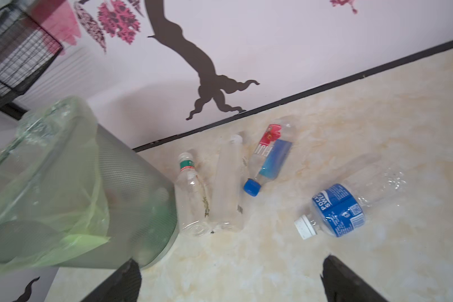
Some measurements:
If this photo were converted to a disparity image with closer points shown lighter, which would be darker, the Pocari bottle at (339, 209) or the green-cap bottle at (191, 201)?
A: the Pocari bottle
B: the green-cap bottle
B
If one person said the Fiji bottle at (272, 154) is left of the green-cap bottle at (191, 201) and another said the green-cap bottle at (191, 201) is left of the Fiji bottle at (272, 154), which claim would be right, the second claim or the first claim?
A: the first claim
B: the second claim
B
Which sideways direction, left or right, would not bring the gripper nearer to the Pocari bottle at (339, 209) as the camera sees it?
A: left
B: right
A
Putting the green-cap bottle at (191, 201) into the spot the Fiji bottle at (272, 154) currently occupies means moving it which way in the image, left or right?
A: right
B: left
A
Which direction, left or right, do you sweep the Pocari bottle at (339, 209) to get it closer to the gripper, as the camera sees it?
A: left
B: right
A
